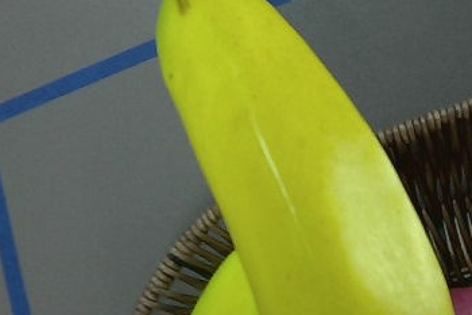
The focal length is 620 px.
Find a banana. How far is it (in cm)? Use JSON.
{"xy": [336, 254], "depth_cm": 13.2}
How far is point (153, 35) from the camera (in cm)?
34.3
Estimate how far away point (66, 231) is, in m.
0.329
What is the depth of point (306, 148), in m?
0.141
